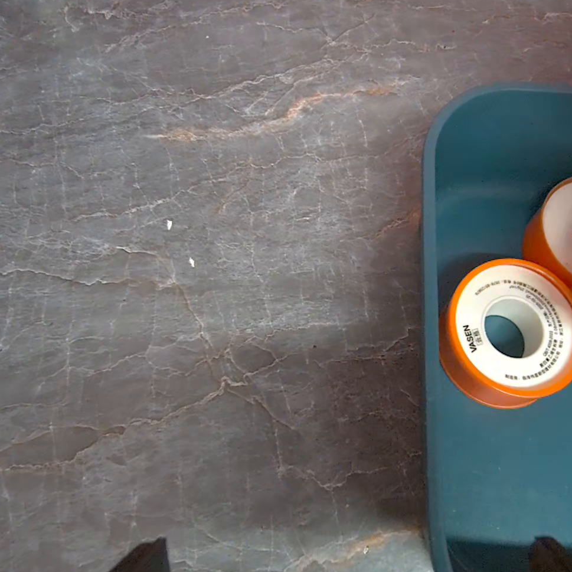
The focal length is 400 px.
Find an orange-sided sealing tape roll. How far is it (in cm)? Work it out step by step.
Pixel: (512, 288)
Opposite edges: (513, 258), (513, 408)
Apparent size = 408 − 258 = 150 px
Actual size ≈ 7.3 cm
Distance from the camera = focal length × actual size ÷ apparent size = 400 × 7.3 ÷ 150 = 19.5 cm
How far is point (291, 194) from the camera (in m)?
0.255
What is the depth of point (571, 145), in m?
0.219
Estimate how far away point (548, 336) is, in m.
0.200
